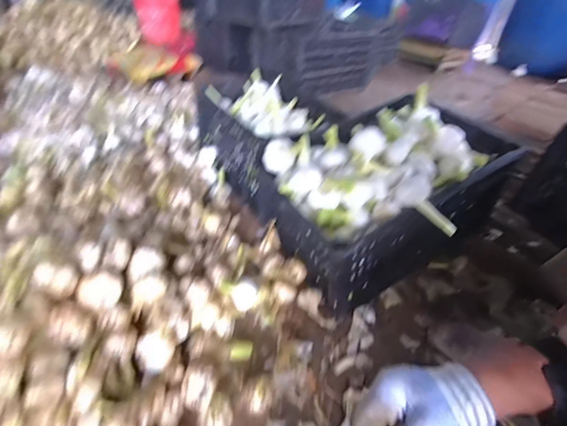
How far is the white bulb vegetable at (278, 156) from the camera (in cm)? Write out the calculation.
Opposite edges: (278, 138), (278, 174)
Physical span ~ 7.2 cm
Apparent span = 174 - 138 = 36 px
Focal length ~ 320 px
Depth = focal length * physical span / apparent span = 320 * 7.2 / 36 = 64.0 cm
